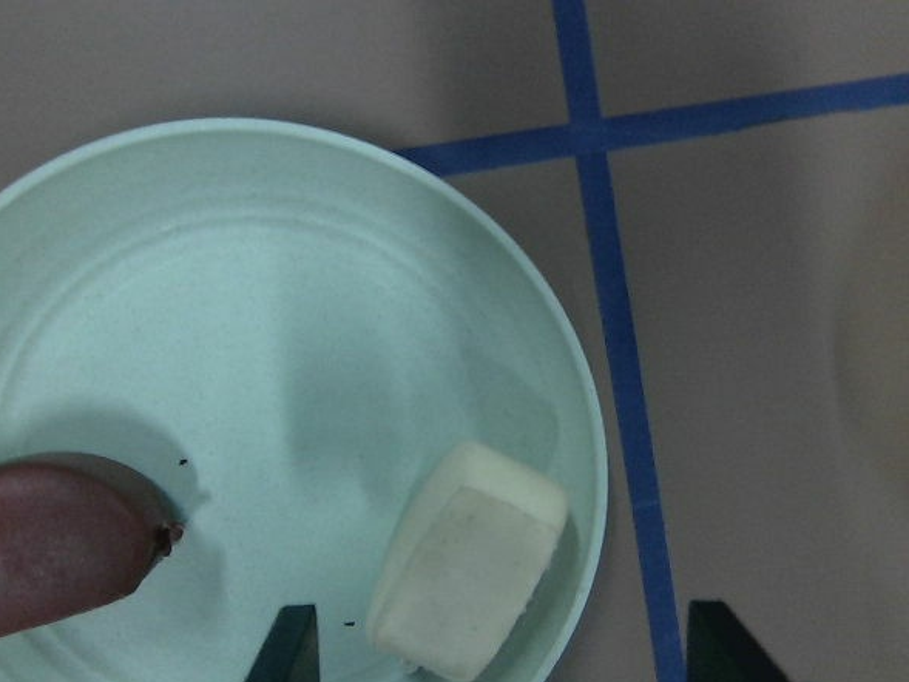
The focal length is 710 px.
Question: Please report the left/right offset of the plate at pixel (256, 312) from the gripper. Report lengths in cm. No need to be exact. Return JSON. Use signs: + is right.
Answer: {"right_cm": -7}

Question: Approach-axis distance from fingertips to the plate, please. Report lengths in cm. No need to be exact. Return JSON.
Answer: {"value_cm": 6}

